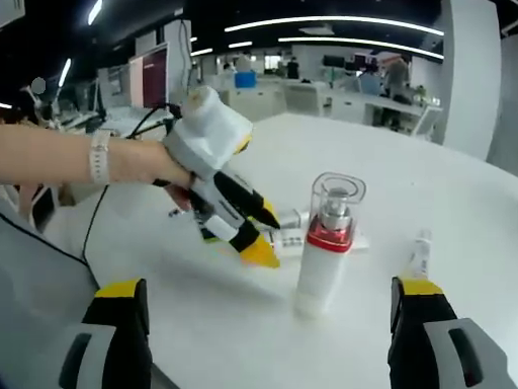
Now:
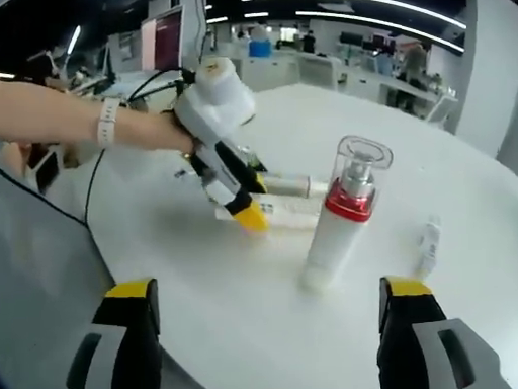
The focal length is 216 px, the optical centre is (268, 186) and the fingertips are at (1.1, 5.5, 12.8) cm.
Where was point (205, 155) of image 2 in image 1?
[202, 189]
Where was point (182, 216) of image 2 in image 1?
[178, 253]
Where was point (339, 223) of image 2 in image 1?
[322, 254]
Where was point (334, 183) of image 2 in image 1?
[313, 220]
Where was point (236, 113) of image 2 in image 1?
[228, 143]
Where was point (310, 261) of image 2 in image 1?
[300, 290]
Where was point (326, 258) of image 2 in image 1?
[315, 286]
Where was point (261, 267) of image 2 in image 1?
[257, 298]
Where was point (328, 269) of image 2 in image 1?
[319, 296]
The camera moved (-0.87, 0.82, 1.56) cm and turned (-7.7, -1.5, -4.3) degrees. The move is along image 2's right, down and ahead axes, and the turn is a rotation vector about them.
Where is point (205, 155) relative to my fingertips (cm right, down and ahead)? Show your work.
Same point in image 1: (202, 189)
Lens distortion: small
Corrected for the turn = (202, 189) rotated by (7.7, 1.5, 4.3) degrees = (209, 155)
Shift in x = 209 - 205 = 4 px, too small to triangulate
Depth by eye ≈ 21.2 cm
Right of the camera ≈ -6.4 cm
Down from the camera ≈ -3.2 cm
Offset = (right, down, depth) - fingertips = (-6.4, -3.2, 21.2) - (1.1, 5.5, 12.8) = (-7.5, -8.7, 8.4) cm
Between the fingers? no
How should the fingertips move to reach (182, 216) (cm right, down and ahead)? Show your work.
Same point in image 1: (178, 253)
Lens distortion: too large to triangulate
Depth by eye ≈ 30.4 cm
Right of the camera ≈ -12.9 cm
Down from the camera ≈ 4.5 cm
Offset = (right, down, depth) - fingertips = (-12.9, 4.5, 30.4) - (1.1, 5.5, 12.8) = (-14.0, -1.0, 17.6) cm
Between the fingers? no
